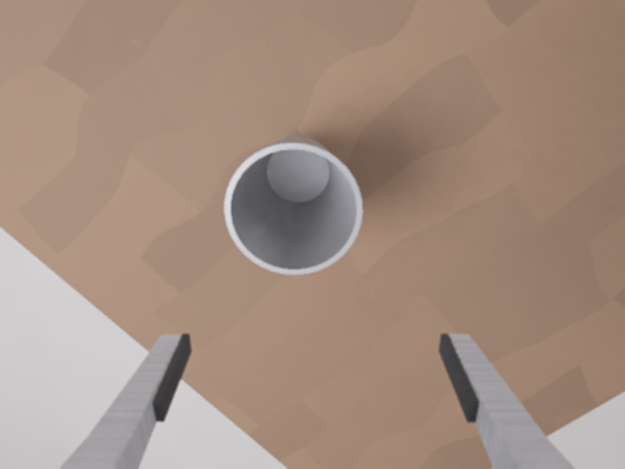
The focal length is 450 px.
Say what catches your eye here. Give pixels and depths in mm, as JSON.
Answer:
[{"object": "cup", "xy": [293, 207], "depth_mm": 329}]

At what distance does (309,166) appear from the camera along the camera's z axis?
32.9cm

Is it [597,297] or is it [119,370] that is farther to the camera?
[119,370]

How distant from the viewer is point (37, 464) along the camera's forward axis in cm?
150.9

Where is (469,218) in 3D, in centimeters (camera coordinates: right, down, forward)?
(12.2, -1.3, 34.8)

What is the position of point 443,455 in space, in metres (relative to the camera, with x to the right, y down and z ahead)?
(0.127, 0.214, 0.435)

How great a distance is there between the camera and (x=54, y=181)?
0.34 m

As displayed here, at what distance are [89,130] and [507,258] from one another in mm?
335

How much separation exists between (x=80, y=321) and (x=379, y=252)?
4.032 feet

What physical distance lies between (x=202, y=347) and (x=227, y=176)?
0.15 m

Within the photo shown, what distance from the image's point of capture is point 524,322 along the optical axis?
0.38m

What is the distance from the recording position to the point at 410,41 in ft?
0.99

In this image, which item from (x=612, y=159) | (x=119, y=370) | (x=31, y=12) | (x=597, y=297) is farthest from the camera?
(x=119, y=370)

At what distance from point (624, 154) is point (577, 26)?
3.94 inches

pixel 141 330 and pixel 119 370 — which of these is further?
pixel 119 370

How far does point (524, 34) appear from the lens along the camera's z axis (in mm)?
302

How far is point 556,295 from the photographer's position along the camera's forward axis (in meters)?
0.37

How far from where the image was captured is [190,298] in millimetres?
373
